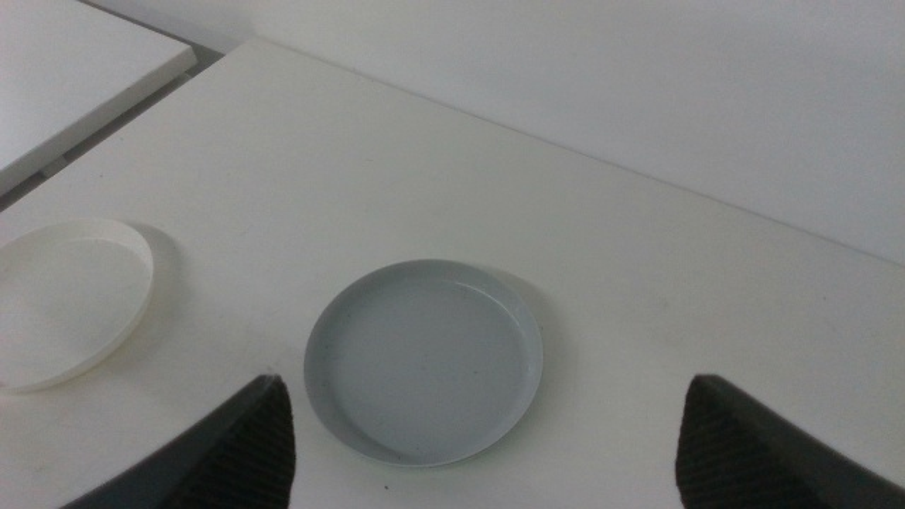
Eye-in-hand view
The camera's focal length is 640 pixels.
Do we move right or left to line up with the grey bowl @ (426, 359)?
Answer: Left
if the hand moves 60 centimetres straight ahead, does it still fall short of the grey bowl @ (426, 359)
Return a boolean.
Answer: False
